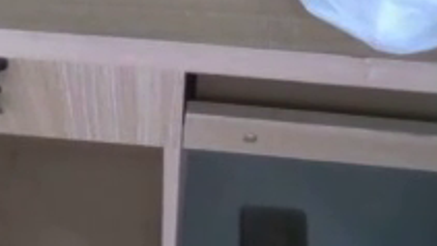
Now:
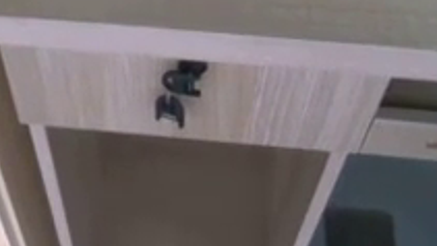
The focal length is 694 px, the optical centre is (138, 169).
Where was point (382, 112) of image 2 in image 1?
[190, 106]
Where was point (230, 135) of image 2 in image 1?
[54, 131]
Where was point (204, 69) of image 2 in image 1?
[4, 65]
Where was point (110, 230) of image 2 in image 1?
[13, 228]
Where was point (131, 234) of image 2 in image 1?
[33, 232]
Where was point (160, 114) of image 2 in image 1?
out of view
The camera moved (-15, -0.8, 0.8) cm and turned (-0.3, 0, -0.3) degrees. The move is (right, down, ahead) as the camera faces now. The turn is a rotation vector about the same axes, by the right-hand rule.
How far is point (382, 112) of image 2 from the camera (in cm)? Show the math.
In image 1: (190, 106)
Lens distortion: small
Corrected for the turn = (190, 106) rotated by (0.3, 0, 0.3) degrees = (190, 103)
Shift in x = 190 - 382 = -192 px
Pixels from centre = 190 - 138 = 52 px
Depth = (focal length × move right - pixels from centre × move ahead) / shift = (694 × (-15) - 52 × 0.8) / (-192) = (-10410 - 41.6) / (-192) = -10451.6 / (-192) = 54.4 cm
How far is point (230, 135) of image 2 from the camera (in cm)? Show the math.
In image 1: (54, 131)
Lens distortion: small
Corrected for the turn = (54, 131) rotated by (0.3, 0, 0.3) degrees = (54, 127)
Shift in x = 54 - 230 = -176 px
Pixels from centre = 54 - 138 = -84 px
Depth = (focal length × move right - pixels from centre × move ahead) / shift = (694 × (-15) - (-84) × 0.8) / (-176) = (-10410 - (-67.2)) / (-176) = -10342.8 / (-176) = 58.8 cm
